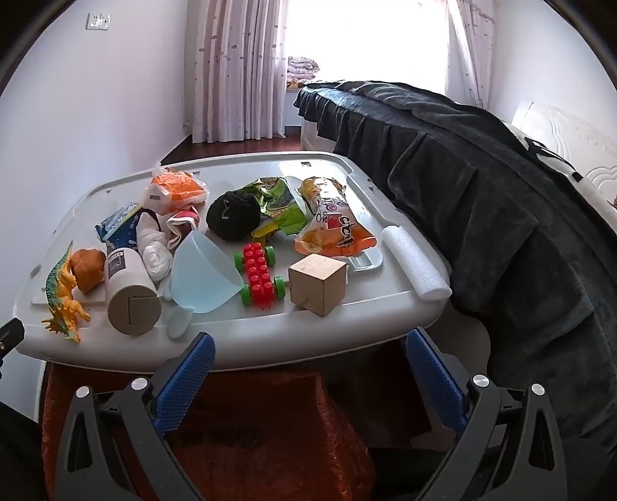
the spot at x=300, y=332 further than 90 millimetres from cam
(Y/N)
Y
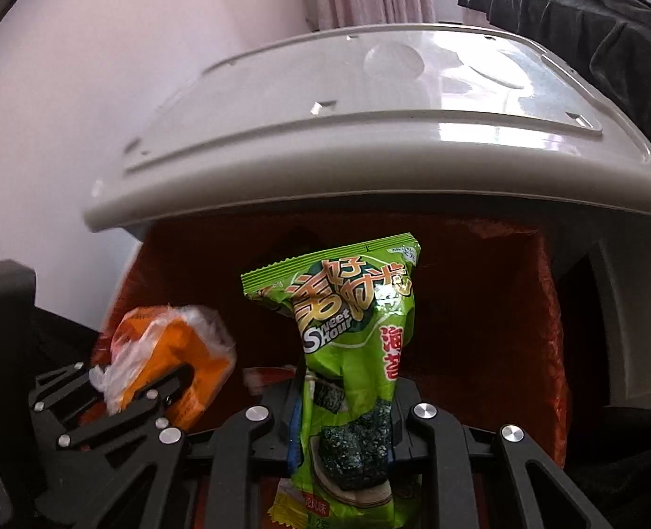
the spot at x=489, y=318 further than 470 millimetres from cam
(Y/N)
N
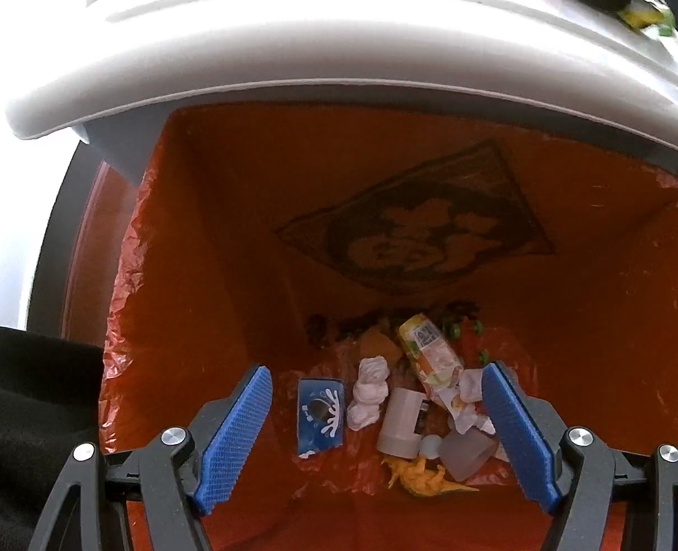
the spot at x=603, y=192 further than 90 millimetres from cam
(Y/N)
Y
